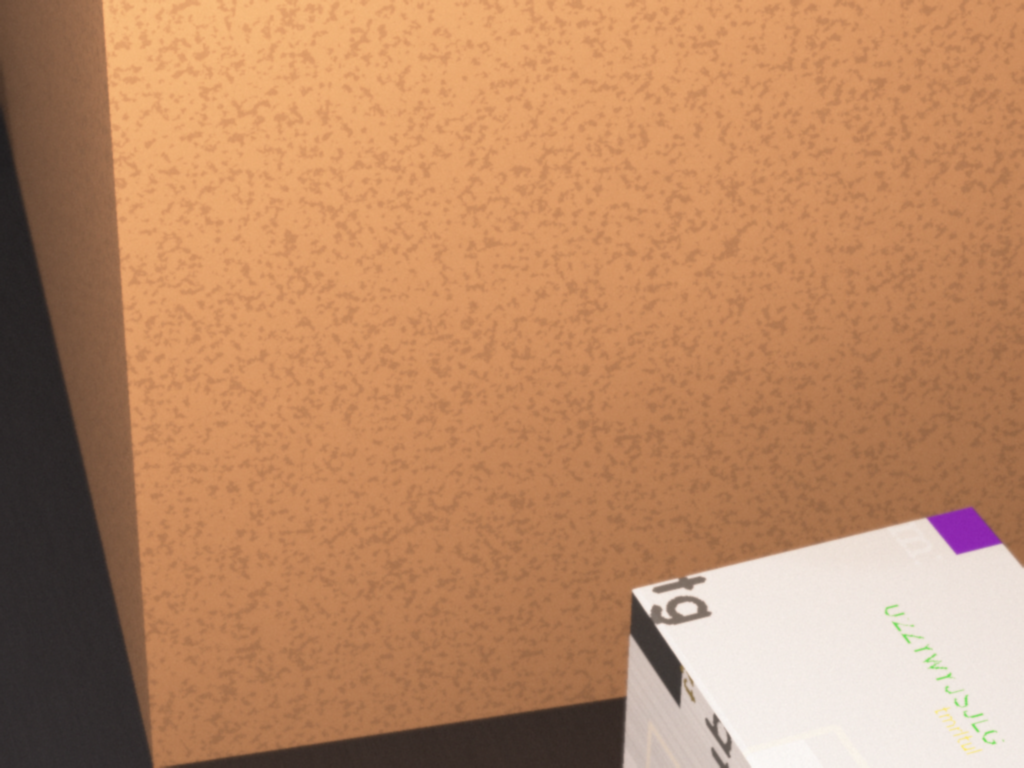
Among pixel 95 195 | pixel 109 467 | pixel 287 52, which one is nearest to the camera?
pixel 287 52

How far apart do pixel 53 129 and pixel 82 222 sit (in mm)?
49

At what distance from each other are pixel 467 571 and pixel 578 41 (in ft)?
0.374

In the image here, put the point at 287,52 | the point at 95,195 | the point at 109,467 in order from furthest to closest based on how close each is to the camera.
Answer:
the point at 109,467
the point at 95,195
the point at 287,52

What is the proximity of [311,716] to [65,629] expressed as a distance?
0.205 feet

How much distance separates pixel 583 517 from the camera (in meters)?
0.605

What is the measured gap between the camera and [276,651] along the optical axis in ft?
1.987

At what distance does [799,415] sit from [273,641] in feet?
0.356

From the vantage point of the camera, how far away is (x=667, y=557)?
616 millimetres

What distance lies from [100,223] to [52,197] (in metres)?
0.112

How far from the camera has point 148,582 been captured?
589 millimetres

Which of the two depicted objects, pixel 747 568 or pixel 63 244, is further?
pixel 63 244

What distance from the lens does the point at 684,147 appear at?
562 millimetres

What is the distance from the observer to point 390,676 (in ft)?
2.021

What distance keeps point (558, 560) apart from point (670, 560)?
0.023 m

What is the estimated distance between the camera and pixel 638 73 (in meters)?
0.551

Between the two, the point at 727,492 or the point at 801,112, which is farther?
the point at 727,492

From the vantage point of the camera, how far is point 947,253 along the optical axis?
23.23 inches

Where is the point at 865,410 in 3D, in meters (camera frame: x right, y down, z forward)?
(0.067, 0.005, 0.607)

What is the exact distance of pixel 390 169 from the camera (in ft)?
1.805

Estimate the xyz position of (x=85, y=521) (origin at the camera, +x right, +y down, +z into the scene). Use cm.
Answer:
(-9.1, 2.9, 67.8)

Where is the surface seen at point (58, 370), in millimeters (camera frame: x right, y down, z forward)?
(-103, -3, 723)
